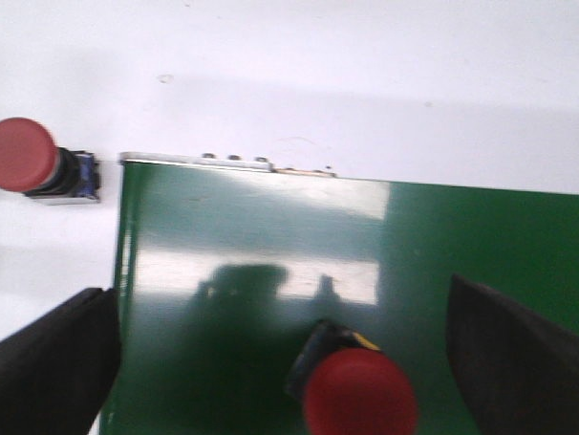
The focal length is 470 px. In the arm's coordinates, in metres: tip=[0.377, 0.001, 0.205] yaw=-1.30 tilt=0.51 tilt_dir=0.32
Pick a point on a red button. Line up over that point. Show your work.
Red button: pixel (18, 152)
Spot straight below the gripper: (278, 311)
Error right in the image ≈ -0.131 m
Error up in the image ≈ 0.074 m
Image right, in the arm's axes = (cos(yaw), sin(yaw)) = (cos(-1.30), sin(-1.30)) = (0.267, -0.964)
Image up, in the arm's axes = (-sin(yaw), cos(yaw)) = (0.964, 0.267)
Move = error right · image right + error up · image up = -0.131 · (0.267, -0.964) + 0.074 · (0.964, 0.267) = (0.036, 0.146) m
Target = tip + move = (0.377, 0.001) + (0.036, 0.146) = (0.413, 0.147) m
Length of the move = √(0.036² + 0.146²) = 0.150 m
Lined up already (within 0.02 m)? 0.150 ≥ 0.02, so no
